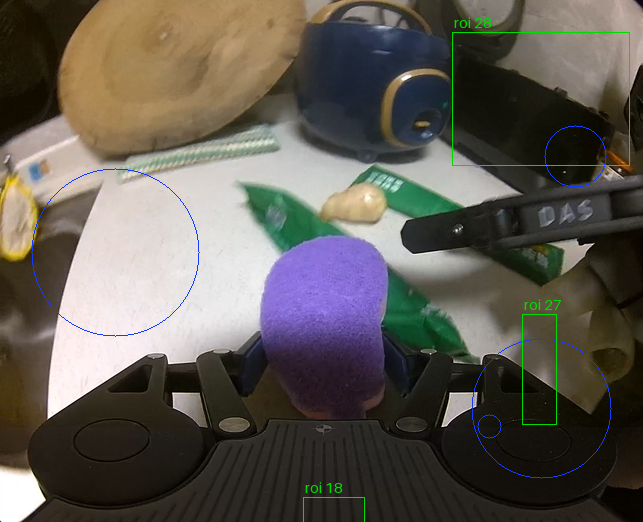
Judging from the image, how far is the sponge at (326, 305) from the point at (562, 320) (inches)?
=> 9.0 in
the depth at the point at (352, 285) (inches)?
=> 5.5 in
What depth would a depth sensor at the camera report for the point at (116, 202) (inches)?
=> 11.9 in
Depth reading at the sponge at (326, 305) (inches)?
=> 5.3 in
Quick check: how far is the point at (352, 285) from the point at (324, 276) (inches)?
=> 0.6 in
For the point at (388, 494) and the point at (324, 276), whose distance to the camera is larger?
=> the point at (324, 276)
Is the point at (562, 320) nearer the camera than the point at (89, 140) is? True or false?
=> true
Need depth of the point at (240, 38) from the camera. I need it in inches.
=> 12.9 in
